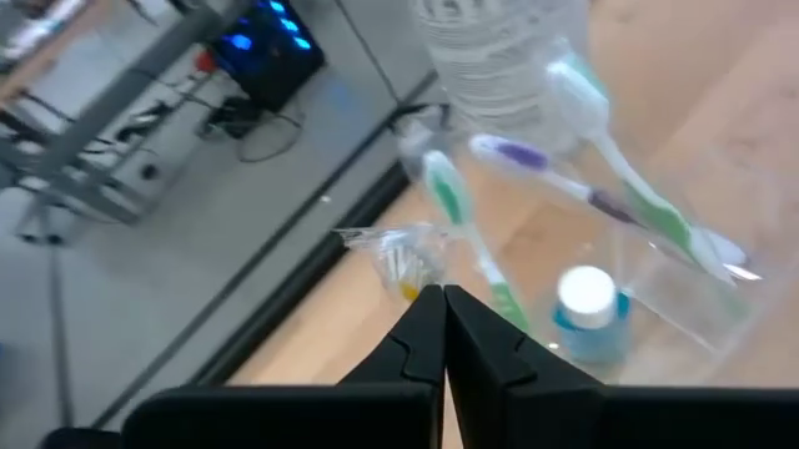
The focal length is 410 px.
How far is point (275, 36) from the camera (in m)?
2.161
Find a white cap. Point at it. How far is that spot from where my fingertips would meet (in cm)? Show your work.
Where the fingertips would meet: at (440, 299), depth: about 11.0 cm
White cap: at (587, 286), depth: about 17.0 cm
Forward = object depth - fingertip depth = 17.0 - 11.0 = 6.0 cm
Right of the fingertips: about 6.8 cm
Down from the fingertips: about 0.5 cm
Distance = sqrt(forward^2 + right^2 + down^2) = sqrt(6.0^2 + 6.8^2 + 0.5^2) = 9.1 cm
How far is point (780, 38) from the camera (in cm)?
29.5
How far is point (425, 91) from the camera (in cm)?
184.0
